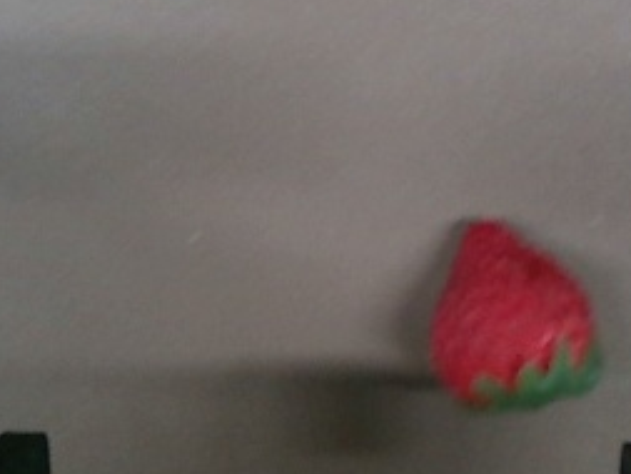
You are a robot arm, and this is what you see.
Hey, how wide's the red strawberry?
(1) 4.8 centimeters (2) 7.9 centimeters (3) 2.9 centimeters (4) 1.8 centimeters
Answer: (3)
